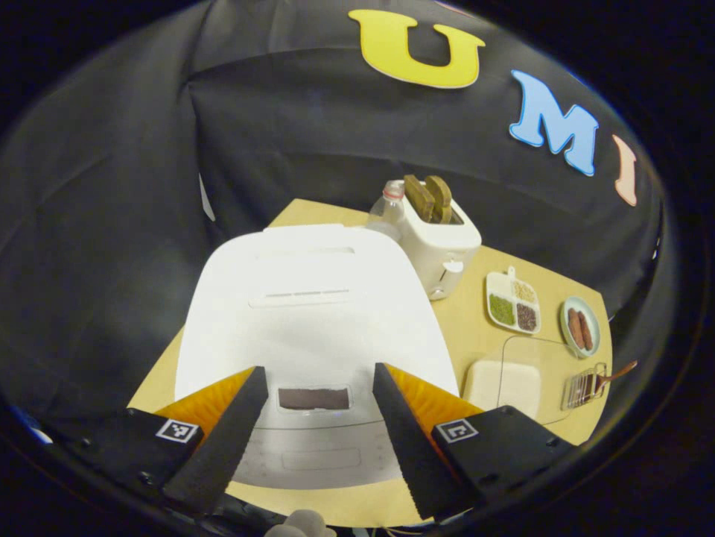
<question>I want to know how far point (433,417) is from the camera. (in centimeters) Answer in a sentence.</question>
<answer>From where the picture was taken, point (433,417) is about 8.4 cm away.</answer>
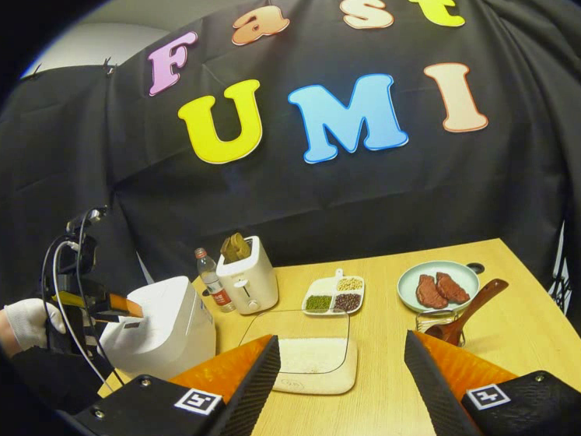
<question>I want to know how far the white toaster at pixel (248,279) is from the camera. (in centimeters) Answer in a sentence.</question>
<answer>From where the picture was taken, the white toaster at pixel (248,279) is about 57.8 cm away.</answer>
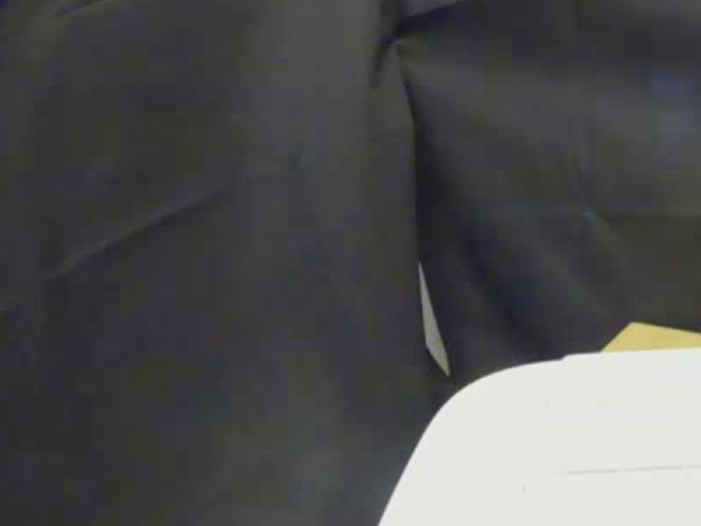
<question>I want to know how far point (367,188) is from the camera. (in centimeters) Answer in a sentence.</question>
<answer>From where the picture was taken, point (367,188) is about 88.7 cm away.</answer>
